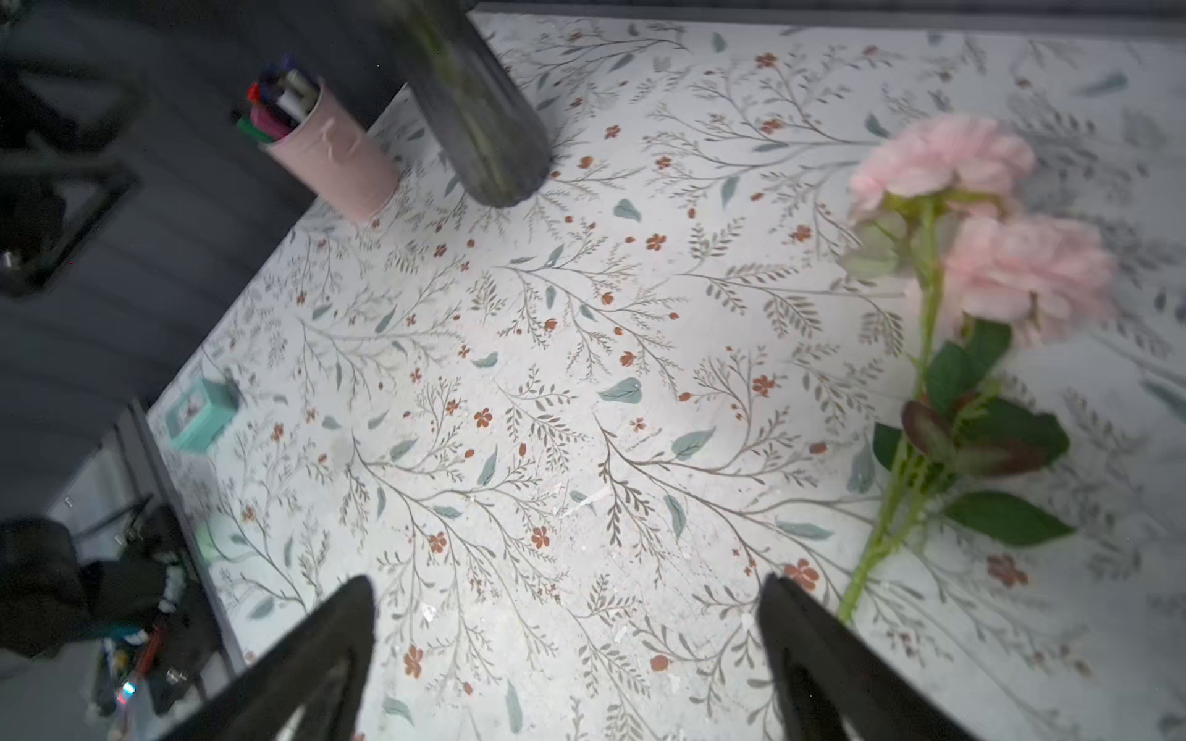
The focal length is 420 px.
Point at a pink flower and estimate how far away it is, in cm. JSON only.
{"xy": [957, 150], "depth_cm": 21.2}
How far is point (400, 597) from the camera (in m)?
0.318
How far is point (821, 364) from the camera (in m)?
0.268
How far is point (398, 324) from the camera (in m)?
0.432
